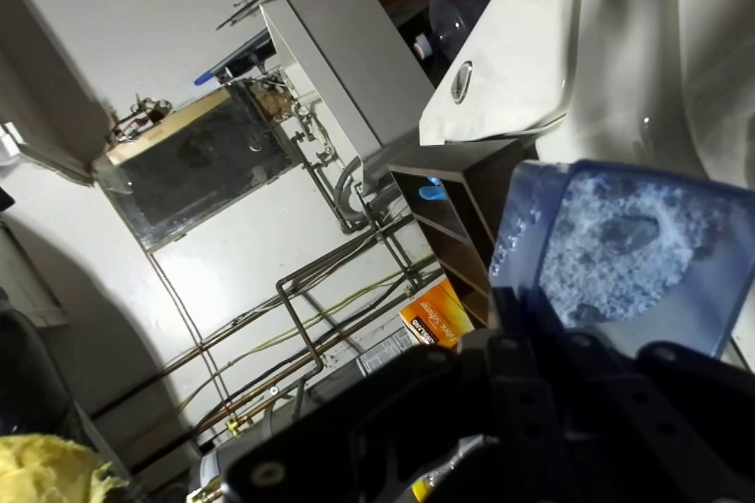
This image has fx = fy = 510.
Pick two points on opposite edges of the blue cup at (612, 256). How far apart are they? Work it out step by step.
Real span ~ 8.3 cm
Edge pixels: (499, 230), (750, 288)
Span in the image = sqrt((750 - 499)**2 + (288 - 230)**2) = 258 px
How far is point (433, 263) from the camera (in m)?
2.621
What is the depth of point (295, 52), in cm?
186.9
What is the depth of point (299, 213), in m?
2.727
